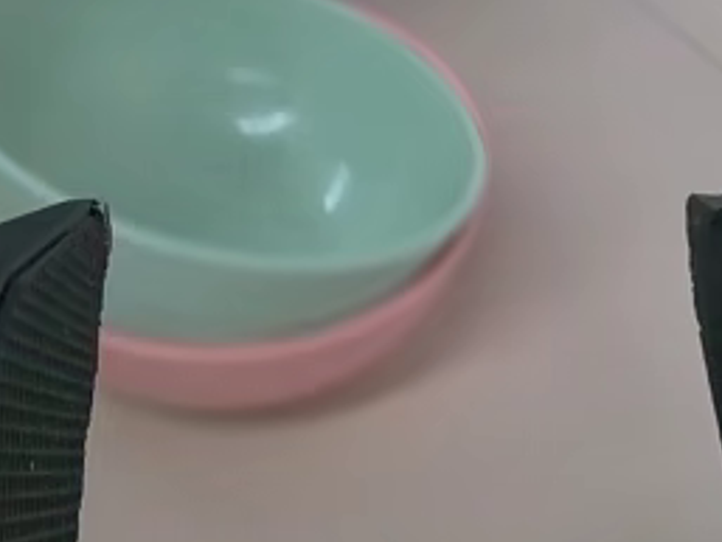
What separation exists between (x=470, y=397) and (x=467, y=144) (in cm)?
6.7

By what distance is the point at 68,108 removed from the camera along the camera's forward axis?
29.8 centimetres

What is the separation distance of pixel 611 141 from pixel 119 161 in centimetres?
16.3

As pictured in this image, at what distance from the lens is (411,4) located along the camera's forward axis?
0.407 metres

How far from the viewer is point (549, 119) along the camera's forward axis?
374 mm

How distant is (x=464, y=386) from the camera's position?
0.983 ft

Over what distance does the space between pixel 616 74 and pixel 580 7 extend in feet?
0.129

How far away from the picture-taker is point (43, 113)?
29.2 centimetres

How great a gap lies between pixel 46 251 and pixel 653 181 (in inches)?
11.85

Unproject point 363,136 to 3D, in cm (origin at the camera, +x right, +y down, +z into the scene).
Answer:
(0.1, -3.9, 31.5)

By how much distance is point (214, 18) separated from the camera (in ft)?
1.016

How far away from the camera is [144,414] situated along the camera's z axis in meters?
0.284

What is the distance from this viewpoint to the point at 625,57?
0.401m

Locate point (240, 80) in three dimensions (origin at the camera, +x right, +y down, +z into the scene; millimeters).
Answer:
(-36, -57, 323)

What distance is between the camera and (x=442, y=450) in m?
0.286

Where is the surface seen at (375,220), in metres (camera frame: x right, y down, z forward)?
(0.004, -0.015, 0.308)
